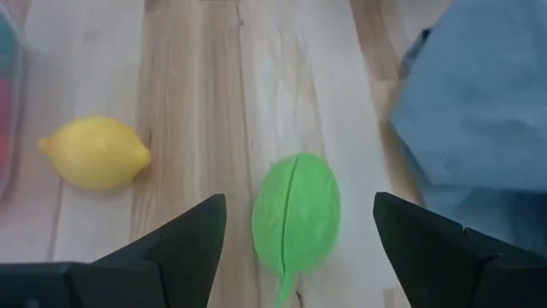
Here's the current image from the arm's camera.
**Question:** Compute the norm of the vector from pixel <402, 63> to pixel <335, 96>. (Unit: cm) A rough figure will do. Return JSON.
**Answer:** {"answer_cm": 7}

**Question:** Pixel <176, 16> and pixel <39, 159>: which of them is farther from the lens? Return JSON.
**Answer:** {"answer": "pixel <176, 16>"}

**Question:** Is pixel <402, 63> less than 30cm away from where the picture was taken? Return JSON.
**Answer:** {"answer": true}

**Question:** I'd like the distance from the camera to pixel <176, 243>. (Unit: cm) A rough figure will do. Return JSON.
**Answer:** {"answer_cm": 7}

